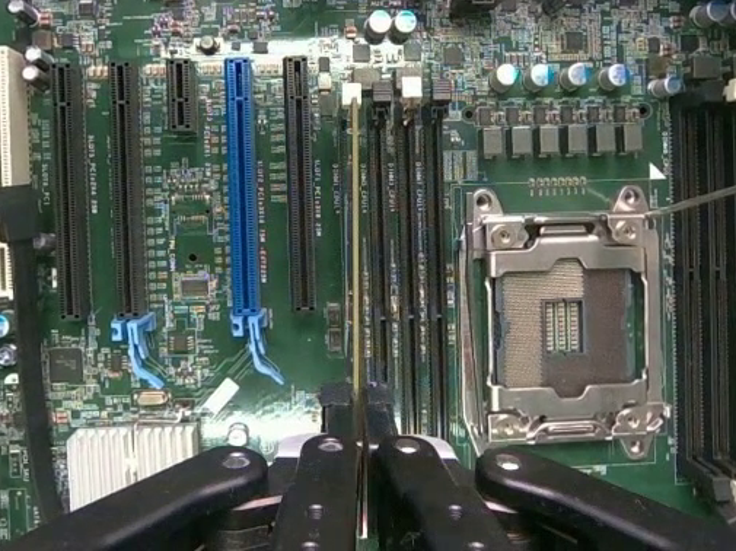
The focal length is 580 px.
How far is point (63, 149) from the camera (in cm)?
20.2
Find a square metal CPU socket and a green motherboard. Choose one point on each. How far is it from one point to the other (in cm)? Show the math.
Square metal CPU socket: pixel (561, 346), depth ≈ 21.1 cm
Green motherboard: pixel (134, 146), depth ≈ 20.5 cm
Gap across the image ≈ 17.2 cm
Depth gap = 21.1 - 20.5 = 0.6 cm
Total distance = sqrt(gap across the image^2 + depth gap^2) = sqrt(17.2^2 + 0.6^2) = 17.2 cm
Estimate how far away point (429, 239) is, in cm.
20.9
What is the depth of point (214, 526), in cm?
9.2
